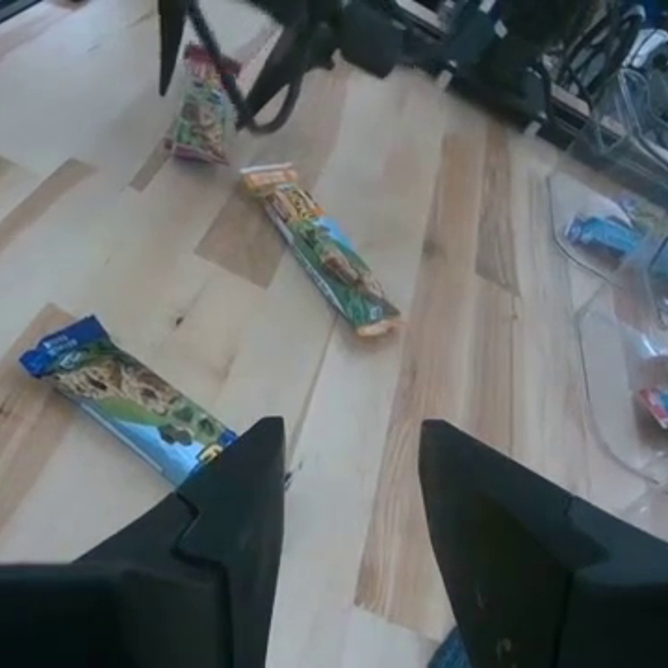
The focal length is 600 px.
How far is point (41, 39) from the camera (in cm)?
40.5
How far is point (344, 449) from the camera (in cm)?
29.9
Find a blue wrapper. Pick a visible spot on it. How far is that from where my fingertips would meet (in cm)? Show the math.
Where the fingertips would meet: at (355, 442), depth ~ 10.9 cm
Blue wrapper: at (169, 429), depth ~ 25.1 cm
Ahead = object depth - fingertip depth = 25.1 - 10.9 = 14.2 cm
Right of the fingertips ~ -6.3 cm
Down from the fingertips ~ 1.9 cm
Distance = sqrt(ahead**2 + right**2 + down**2) = sqrt(14.2**2 + (-6.3)**2 + 1.9**2) = 15.7 cm
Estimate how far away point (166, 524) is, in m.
0.07
